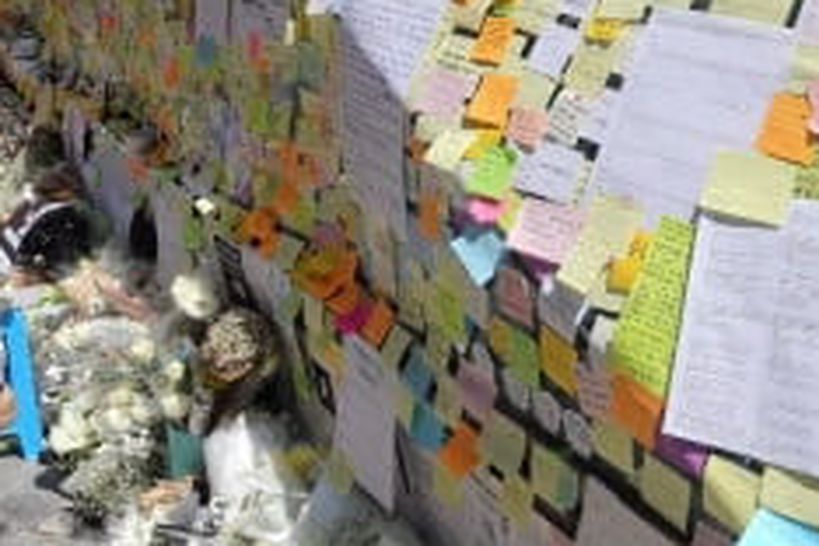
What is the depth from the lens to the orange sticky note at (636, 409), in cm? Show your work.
Edge pixels: (611, 373), (651, 446)
True size across the view ≈ 13.3 cm
Size in pixels = sqrt((651 - 611)^2 + (446 - 373)^2) = 83 px
Focal length ≈ 1250 px
Depth = focal length * true size / size in pixels = 1250 * 13.3 / 83 = 200.3 cm
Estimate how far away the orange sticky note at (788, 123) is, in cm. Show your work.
Edge pixels: (787, 90), (787, 163)
True size across the view ≈ 10.8 cm
Size in pixels = 163 - 90 = 73 px
Depth = focal length * true size / size in pixels = 1250 * 10.8 / 73 = 184.9 cm
